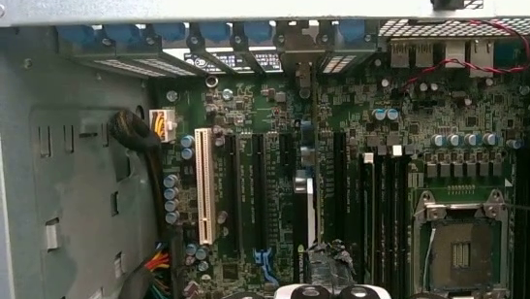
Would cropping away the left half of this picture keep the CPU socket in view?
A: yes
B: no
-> A
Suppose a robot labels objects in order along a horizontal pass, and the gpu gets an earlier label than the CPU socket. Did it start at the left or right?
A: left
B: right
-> A
